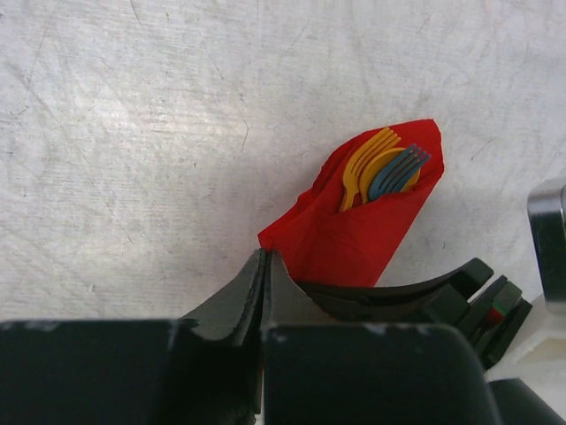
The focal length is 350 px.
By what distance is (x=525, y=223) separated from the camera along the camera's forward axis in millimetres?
275

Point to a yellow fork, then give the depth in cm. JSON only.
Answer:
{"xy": [364, 164], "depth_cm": 23.2}

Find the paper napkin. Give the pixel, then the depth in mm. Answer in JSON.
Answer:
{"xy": [354, 239], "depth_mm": 230}

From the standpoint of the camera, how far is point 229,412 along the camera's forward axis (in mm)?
61

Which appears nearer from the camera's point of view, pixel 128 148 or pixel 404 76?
pixel 128 148

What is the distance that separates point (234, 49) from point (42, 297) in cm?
20.4

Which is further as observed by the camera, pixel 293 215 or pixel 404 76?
pixel 404 76

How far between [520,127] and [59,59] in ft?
1.048

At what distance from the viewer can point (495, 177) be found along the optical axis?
264 mm

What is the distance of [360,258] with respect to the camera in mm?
232

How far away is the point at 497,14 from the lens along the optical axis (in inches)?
9.55

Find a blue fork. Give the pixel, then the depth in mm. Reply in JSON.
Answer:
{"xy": [400, 170], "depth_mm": 233}

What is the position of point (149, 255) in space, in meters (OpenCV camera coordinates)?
(-0.089, 0.026, 0.233)

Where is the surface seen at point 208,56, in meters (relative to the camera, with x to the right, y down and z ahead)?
(-0.046, -0.101, 0.218)

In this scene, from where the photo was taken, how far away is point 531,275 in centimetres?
28.4

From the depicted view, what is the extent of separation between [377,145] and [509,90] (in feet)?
0.382

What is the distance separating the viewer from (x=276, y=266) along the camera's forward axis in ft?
0.392

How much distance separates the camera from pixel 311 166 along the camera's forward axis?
240 millimetres

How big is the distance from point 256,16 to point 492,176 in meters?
0.206
